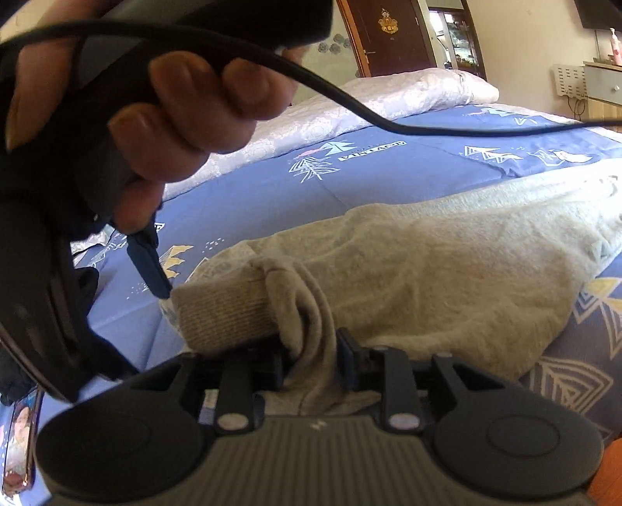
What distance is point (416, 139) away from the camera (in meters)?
0.607

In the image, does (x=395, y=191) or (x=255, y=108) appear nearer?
(x=255, y=108)

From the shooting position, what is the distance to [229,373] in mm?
82

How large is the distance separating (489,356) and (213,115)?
0.157m

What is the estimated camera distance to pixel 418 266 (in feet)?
0.538

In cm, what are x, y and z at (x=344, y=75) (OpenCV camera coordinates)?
(20.2, -149.5, 189.7)

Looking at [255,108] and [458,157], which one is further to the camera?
[458,157]

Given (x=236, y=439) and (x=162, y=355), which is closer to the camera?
(x=236, y=439)

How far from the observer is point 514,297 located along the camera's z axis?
0.134 metres

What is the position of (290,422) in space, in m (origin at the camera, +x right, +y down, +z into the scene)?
(-0.007, 0.036, 0.060)

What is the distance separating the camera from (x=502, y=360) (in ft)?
0.380

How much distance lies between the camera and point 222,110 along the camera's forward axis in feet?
0.296

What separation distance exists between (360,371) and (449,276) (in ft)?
0.299

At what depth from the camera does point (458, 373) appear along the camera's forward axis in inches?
3.28

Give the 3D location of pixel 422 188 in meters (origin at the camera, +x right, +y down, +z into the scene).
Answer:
(0.140, -0.107, 0.364)

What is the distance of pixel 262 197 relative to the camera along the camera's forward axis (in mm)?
521

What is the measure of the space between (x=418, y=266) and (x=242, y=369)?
119 mm

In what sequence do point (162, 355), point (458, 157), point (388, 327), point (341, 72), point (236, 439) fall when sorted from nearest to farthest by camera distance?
point (236, 439) < point (388, 327) < point (162, 355) < point (458, 157) < point (341, 72)

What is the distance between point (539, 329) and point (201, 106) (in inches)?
7.30

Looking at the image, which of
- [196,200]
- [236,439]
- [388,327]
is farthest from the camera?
[196,200]

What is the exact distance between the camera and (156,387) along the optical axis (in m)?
0.075

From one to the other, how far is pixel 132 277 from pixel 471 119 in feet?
2.926

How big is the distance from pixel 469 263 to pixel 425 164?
349 mm
